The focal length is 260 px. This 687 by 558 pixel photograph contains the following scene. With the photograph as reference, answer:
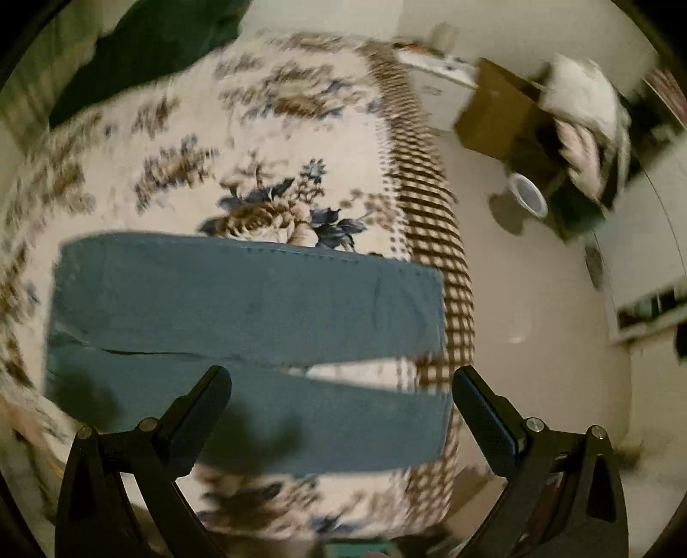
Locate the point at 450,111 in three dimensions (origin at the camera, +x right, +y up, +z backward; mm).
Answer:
(549, 913, -1044)

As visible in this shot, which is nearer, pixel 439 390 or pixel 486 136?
pixel 439 390

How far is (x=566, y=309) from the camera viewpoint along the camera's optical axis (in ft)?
3.170

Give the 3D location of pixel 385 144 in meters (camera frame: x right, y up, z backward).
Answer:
(0.064, 0.223, -0.356)

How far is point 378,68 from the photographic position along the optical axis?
465 millimetres

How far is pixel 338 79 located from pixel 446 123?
1017 millimetres

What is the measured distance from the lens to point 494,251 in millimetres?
951

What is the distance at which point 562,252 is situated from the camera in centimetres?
106.9

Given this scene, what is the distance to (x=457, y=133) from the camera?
1.185 m

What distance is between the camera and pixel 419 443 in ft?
0.777

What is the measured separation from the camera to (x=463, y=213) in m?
0.976

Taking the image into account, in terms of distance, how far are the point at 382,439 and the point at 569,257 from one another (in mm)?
1530

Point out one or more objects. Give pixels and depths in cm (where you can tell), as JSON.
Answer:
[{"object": "small bin", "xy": [528, 195]}, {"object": "jeans", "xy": [241, 301]}, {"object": "cardboard box", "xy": [498, 116], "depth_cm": 98.3}]

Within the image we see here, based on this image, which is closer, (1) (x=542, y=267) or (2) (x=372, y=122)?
(2) (x=372, y=122)

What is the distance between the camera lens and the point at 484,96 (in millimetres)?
956

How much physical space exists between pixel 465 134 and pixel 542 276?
2.854ft

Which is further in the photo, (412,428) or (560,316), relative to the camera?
(560,316)

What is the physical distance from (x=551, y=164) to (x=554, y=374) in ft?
3.892
